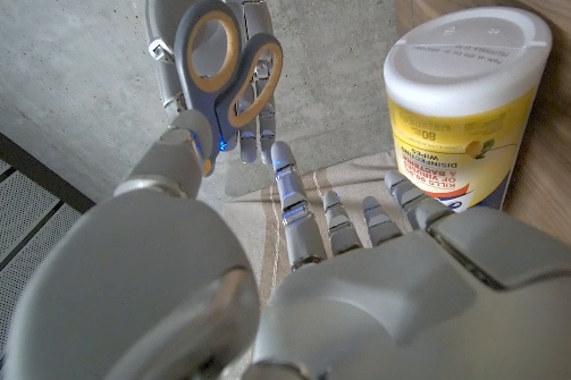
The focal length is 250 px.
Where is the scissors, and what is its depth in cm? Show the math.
Position in the image: (212, 92)
Edge pixels: (175, 54), (254, 117)
Apparent size = sqrt((254 - 175)**2 + (117 - 54)**2) = 101 px
Physical size ~ 7.0 cm
Depth = focal length * physical size / apparent size = 250 * 7.0 / 101 = 17.3 cm
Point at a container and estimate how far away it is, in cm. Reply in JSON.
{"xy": [464, 64], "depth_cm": 17.2}
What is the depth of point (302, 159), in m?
1.07
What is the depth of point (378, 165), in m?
0.97
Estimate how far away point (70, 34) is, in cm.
79.0
